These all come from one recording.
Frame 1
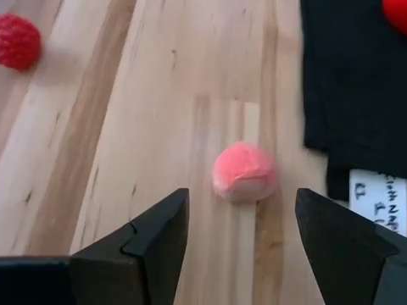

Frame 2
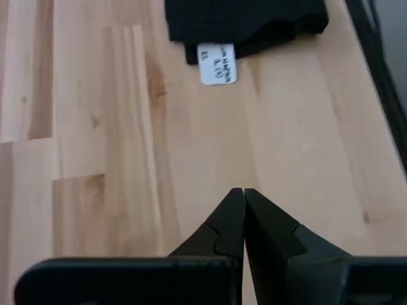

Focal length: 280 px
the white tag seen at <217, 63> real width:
37 millimeters
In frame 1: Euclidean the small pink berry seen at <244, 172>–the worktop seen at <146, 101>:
77 millimeters
